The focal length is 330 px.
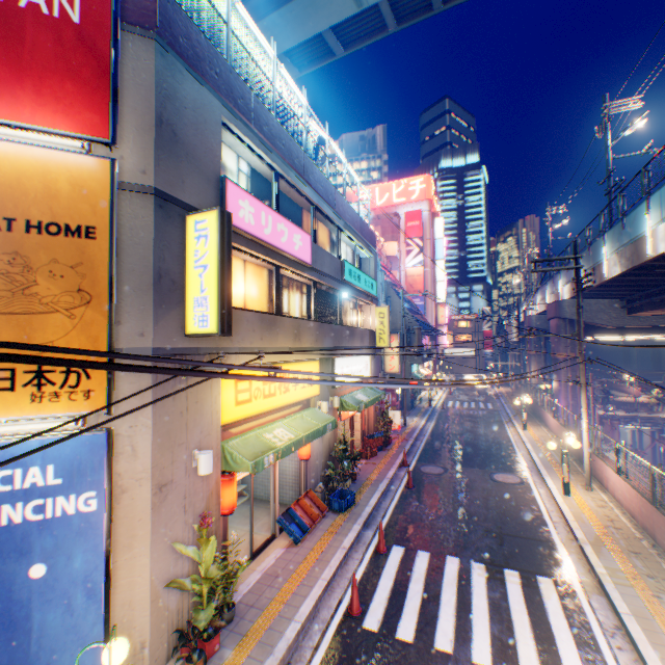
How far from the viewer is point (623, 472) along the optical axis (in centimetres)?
1169

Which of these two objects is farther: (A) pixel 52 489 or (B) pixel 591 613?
(B) pixel 591 613

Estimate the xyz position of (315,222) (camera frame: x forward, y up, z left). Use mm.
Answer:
(13031, 4296, 672)

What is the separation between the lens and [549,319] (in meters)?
28.5

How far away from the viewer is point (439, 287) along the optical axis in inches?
2080

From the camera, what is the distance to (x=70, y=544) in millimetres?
5289

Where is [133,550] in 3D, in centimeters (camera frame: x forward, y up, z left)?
(580, -380, 347)

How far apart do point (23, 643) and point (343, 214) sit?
51.2ft

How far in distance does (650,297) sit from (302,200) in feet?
72.5

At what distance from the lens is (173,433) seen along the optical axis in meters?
6.41

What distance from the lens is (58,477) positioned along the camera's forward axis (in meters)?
5.27

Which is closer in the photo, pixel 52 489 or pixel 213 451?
pixel 52 489

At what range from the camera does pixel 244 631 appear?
22.3 ft

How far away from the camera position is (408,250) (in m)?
52.2

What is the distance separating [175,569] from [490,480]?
43.4 feet

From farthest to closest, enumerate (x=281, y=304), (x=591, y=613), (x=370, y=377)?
(x=281, y=304), (x=591, y=613), (x=370, y=377)

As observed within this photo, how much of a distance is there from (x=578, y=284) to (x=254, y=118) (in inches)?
530

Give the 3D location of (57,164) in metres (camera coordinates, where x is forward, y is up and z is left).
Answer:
(5.48, 2.76, 4.53)

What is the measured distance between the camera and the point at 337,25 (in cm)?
1952

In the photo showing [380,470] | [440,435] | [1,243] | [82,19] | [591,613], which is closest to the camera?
[1,243]

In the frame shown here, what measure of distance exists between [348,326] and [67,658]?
13229mm

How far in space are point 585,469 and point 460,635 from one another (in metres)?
9.75

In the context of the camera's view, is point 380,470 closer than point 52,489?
No
